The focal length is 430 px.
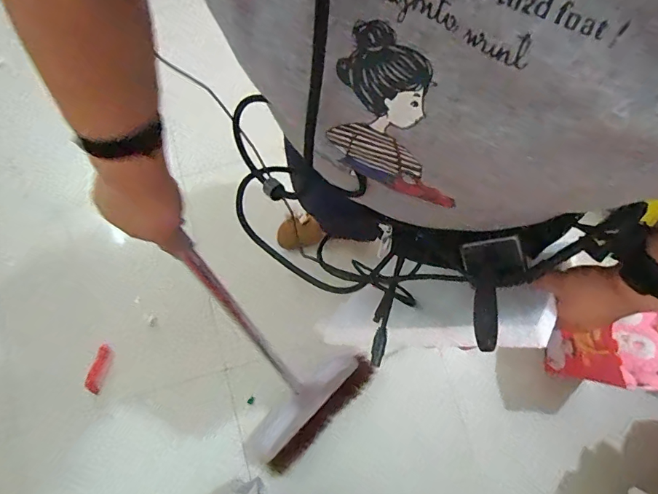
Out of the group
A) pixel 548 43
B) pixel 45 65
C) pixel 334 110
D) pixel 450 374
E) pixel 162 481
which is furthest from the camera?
pixel 450 374

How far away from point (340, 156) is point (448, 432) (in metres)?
1.297

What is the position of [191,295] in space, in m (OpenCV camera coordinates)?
(-0.411, 0.145, 1.315)

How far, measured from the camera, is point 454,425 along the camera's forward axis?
1.345 m

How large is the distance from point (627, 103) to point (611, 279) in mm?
338

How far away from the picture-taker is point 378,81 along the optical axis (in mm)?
199

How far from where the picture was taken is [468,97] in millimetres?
188

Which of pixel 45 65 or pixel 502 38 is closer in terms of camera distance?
pixel 502 38

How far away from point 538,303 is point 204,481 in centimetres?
121.0

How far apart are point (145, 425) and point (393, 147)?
134.0 centimetres

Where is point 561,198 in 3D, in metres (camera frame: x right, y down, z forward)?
(0.117, -0.024, 0.212)

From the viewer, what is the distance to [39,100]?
1.644 m

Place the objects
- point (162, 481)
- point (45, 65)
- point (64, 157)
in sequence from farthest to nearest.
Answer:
1. point (64, 157)
2. point (162, 481)
3. point (45, 65)

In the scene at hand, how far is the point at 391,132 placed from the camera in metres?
0.216

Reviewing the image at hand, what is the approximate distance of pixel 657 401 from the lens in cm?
115.1

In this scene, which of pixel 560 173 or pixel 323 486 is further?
pixel 323 486

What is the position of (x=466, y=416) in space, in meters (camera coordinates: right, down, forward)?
(0.437, 0.534, 1.345)

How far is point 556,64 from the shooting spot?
0.531ft

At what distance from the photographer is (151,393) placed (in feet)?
4.313

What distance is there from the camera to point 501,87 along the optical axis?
0.176m

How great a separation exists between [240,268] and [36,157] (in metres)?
0.858

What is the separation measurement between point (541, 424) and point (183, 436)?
107.7 centimetres

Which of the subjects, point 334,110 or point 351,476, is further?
point 351,476
